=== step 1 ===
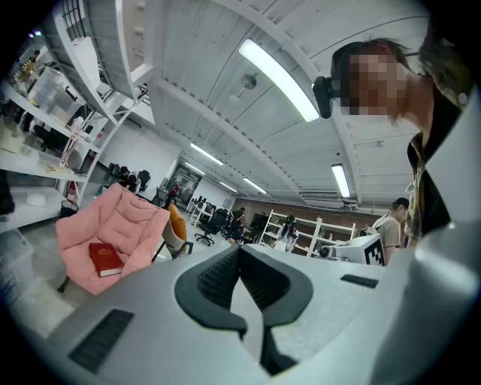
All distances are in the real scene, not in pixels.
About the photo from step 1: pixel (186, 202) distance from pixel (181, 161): 2.01 metres
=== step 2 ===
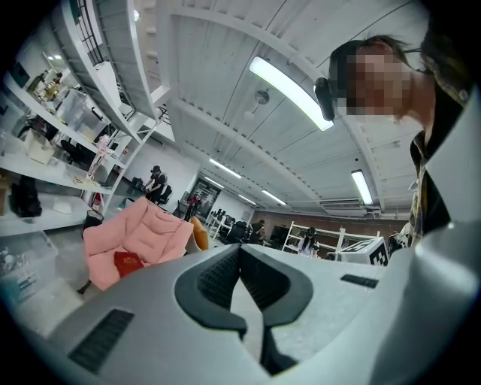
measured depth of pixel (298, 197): 4.16 metres
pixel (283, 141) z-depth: 2.20 metres
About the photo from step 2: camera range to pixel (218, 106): 2.00 metres
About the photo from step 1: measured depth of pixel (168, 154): 4.51 metres
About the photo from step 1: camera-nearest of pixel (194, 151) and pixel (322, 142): pixel (322, 142)
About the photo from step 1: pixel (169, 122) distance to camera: 3.18 metres
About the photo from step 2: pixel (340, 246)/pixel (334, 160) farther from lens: pixel (340, 246)
